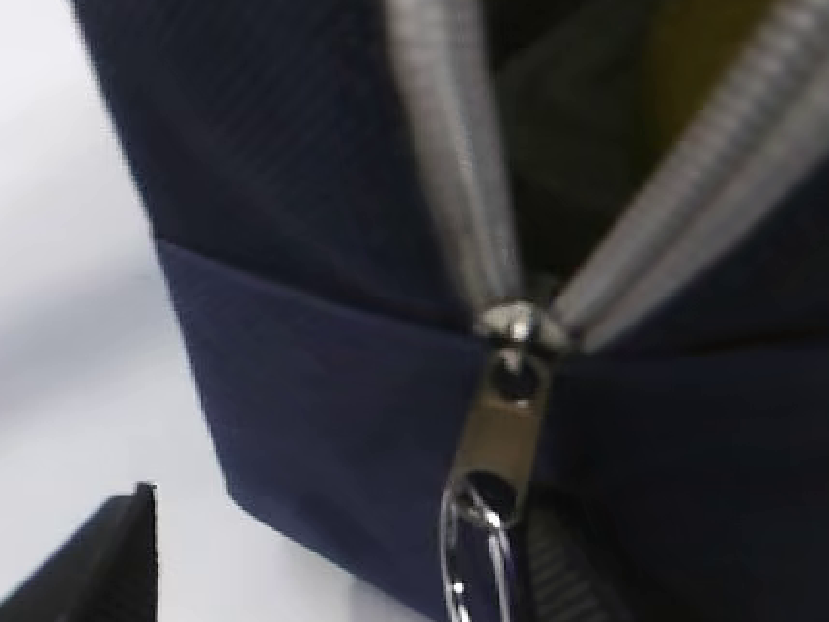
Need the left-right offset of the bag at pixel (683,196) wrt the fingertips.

2.6 cm to the right

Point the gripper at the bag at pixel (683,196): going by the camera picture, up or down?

Up

